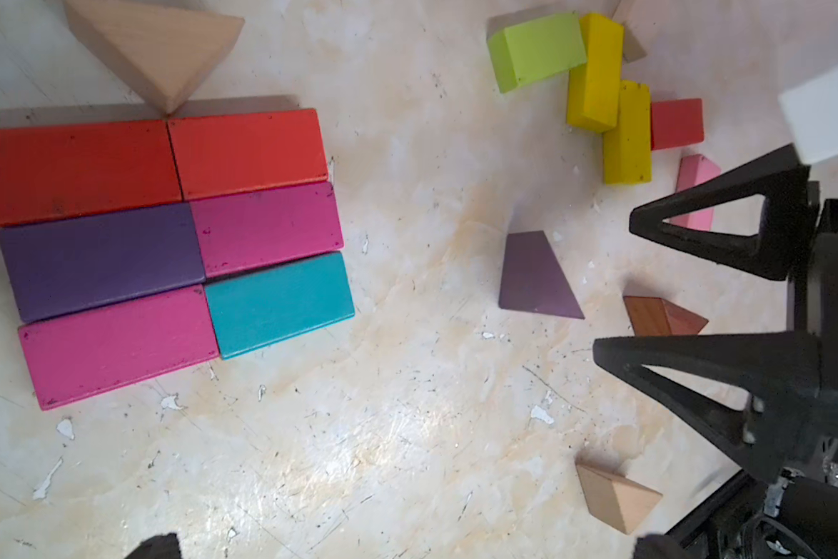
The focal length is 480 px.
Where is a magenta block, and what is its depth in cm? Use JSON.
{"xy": [263, 228], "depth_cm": 19.9}
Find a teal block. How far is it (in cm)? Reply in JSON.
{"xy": [273, 305], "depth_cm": 20.3}
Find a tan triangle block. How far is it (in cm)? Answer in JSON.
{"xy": [159, 46], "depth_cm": 16.5}
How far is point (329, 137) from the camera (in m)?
0.227
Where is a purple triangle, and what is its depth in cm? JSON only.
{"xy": [534, 287], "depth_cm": 25.9}
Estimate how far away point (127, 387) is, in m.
0.190
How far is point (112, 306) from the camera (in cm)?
17.3
